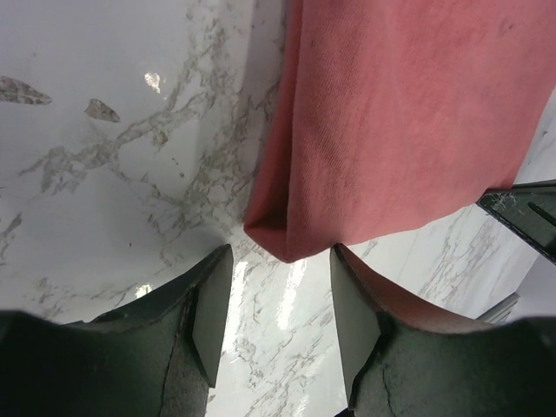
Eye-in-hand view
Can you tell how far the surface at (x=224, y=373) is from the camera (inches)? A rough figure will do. I'd say 8 in.
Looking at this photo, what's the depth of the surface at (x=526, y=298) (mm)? Depth: 724 mm.
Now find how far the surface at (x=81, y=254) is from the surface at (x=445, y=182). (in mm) I'd say 208 mm.
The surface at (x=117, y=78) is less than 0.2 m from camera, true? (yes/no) Yes
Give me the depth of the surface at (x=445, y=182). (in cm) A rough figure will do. Maybe 22 cm.
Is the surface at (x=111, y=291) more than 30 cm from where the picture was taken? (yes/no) No
